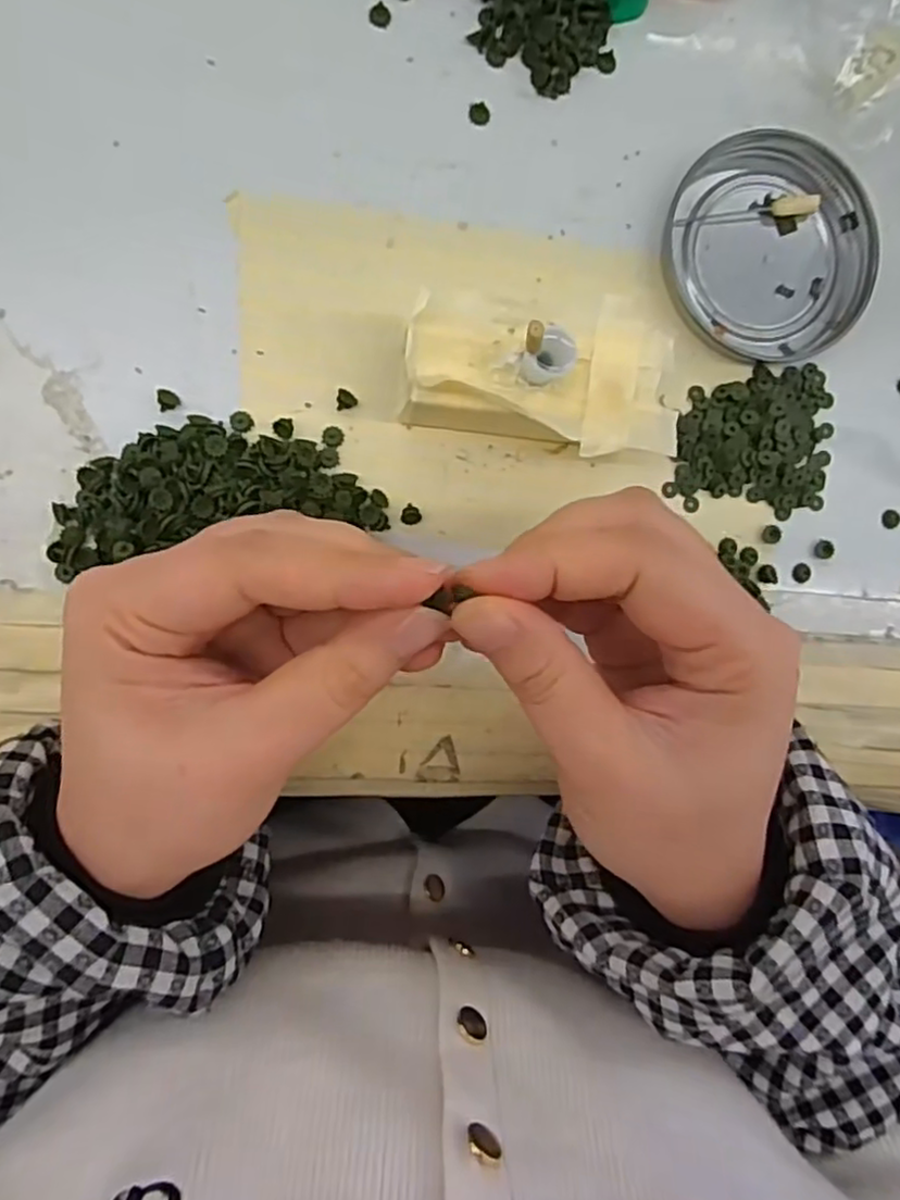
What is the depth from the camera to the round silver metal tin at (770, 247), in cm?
26.4
